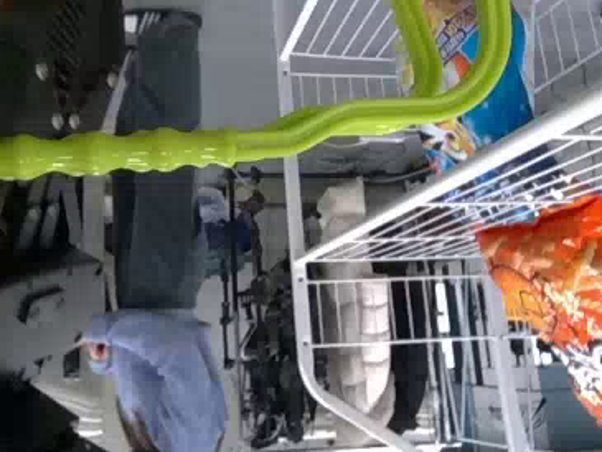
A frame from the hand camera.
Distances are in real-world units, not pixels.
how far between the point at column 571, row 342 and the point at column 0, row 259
Approximately 49.5cm.
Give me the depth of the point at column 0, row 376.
Roughly 23.5cm from the viewpoint.
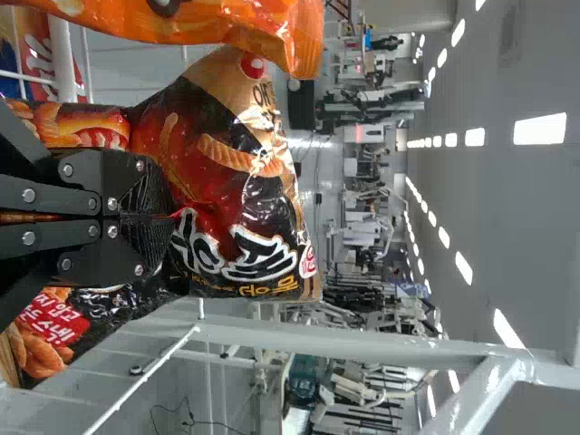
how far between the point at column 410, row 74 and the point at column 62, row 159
Approximately 646.6cm.
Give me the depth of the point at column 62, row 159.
Roughly 10.7cm from the viewpoint.
